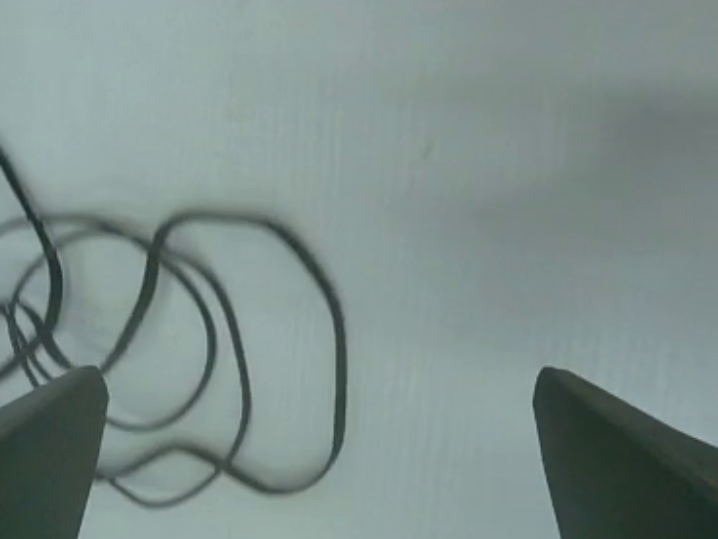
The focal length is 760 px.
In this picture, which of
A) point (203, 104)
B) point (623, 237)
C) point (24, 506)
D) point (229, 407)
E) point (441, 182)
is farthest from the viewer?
point (229, 407)

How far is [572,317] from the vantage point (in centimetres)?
27.0

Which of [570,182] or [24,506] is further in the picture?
[570,182]

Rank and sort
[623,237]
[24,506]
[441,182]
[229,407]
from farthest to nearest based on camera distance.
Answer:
[229,407] → [441,182] → [623,237] → [24,506]

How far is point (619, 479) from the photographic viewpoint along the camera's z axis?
109 mm

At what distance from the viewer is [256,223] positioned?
1.051 ft

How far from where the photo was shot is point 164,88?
32.8 cm

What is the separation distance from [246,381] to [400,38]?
160mm

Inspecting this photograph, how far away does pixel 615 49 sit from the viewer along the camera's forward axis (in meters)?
0.249

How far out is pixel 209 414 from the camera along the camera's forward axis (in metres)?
0.351

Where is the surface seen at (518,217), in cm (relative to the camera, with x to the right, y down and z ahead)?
(5.6, -1.8, 27.2)

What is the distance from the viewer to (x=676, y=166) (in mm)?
247

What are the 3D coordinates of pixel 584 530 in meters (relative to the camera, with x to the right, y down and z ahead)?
(0.036, 0.042, 0.122)

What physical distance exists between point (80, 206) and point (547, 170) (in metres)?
0.221

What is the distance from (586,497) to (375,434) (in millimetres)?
197

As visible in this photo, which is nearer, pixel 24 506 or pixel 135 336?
pixel 24 506

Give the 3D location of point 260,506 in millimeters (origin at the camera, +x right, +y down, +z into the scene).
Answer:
(-46, 110, 348)

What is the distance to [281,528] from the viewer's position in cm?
34.5

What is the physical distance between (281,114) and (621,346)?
0.510ft

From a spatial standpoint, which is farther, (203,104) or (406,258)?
(203,104)

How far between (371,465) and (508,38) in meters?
0.175

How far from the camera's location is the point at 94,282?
14.49 inches

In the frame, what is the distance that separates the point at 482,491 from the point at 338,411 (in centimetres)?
6.7
